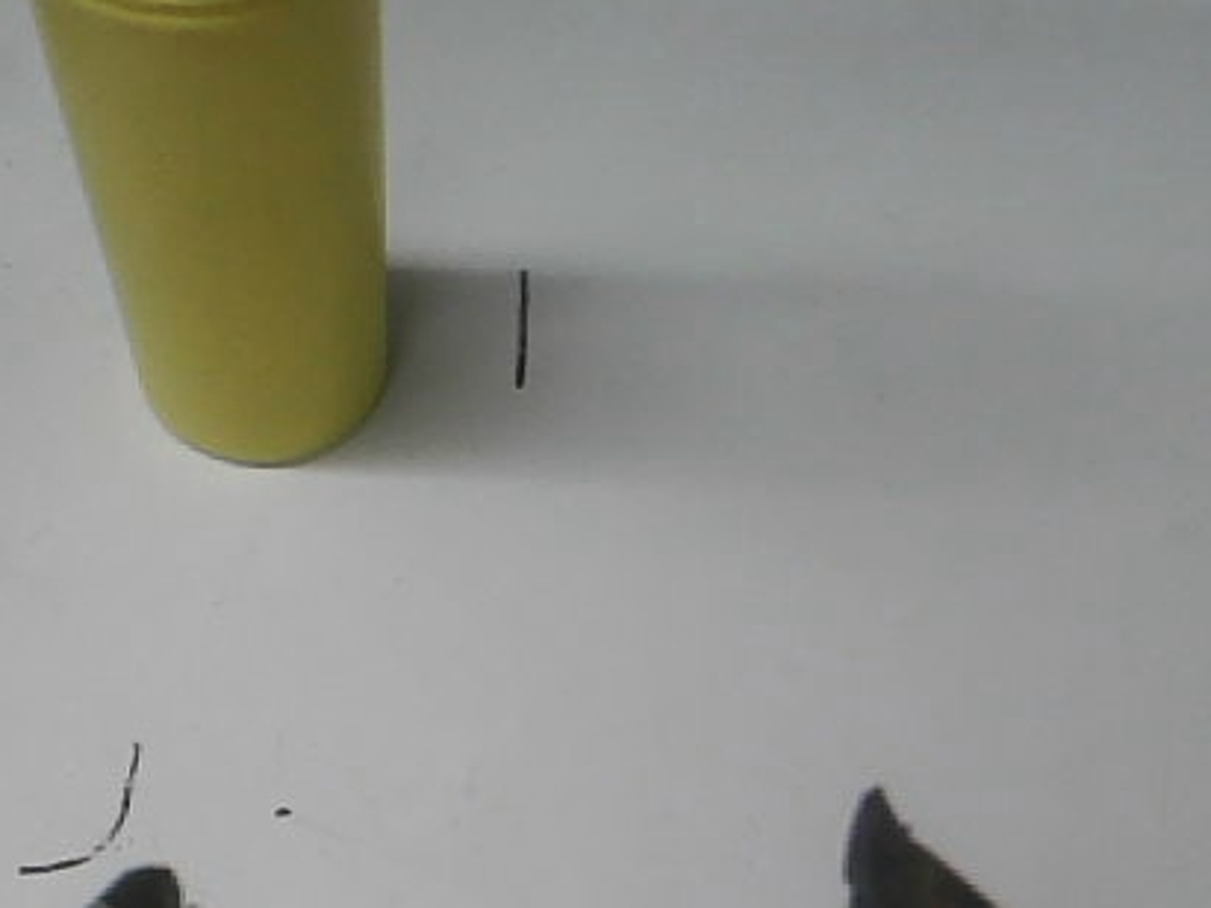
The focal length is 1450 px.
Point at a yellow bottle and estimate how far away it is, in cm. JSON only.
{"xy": [207, 19], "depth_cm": 23.4}
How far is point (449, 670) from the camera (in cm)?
33.9
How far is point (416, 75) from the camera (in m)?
0.425
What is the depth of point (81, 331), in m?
0.376
